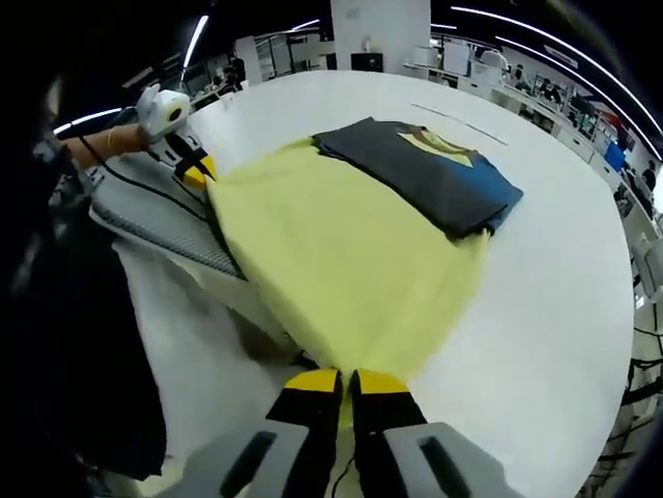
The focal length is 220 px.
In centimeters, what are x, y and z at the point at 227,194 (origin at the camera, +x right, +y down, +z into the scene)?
(-12.7, -7.9, 20.8)

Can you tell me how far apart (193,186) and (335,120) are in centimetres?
32.6

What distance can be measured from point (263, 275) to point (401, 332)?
10.3 cm

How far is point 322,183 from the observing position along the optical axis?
230 mm

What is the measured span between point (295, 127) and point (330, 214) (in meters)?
0.345

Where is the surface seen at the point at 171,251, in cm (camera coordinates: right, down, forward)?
(-13.4, -1.2, 13.3)

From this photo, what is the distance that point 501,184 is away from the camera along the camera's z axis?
0.819ft

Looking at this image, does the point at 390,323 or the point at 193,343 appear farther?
the point at 193,343

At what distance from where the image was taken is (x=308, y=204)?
0.207 metres

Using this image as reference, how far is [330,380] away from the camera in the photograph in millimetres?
94

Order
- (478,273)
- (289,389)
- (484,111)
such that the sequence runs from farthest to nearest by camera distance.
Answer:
(484,111) → (478,273) → (289,389)

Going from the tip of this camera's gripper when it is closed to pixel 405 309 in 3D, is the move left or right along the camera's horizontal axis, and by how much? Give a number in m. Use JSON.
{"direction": "right", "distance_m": 0.032}

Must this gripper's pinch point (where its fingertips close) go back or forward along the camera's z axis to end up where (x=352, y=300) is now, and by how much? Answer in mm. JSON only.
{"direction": "forward", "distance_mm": 21}

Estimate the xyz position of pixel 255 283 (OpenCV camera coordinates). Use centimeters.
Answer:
(-6.5, 1.3, 15.3)

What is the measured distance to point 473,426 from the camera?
0.109 metres

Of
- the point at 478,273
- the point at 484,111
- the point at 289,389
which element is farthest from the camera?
the point at 484,111

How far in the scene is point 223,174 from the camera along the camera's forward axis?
32.2 centimetres

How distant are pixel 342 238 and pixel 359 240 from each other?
0.049 feet

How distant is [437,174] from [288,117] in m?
0.422

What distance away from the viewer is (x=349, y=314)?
0.462ft

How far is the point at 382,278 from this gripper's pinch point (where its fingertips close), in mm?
59

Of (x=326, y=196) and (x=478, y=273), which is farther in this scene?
(x=326, y=196)

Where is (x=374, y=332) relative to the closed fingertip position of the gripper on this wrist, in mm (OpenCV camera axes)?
(9, -13, 6)

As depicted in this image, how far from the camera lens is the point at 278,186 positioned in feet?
0.738

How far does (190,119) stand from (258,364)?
1417 mm

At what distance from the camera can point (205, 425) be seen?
124 millimetres
